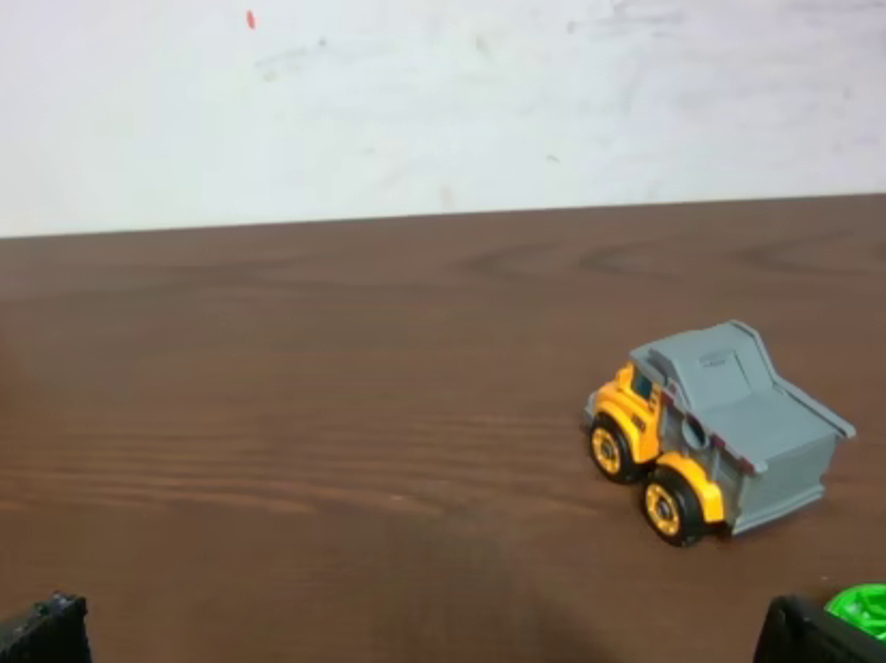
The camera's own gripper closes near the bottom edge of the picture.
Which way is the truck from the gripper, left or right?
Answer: Right for the truck.
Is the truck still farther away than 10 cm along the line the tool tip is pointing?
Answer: yep
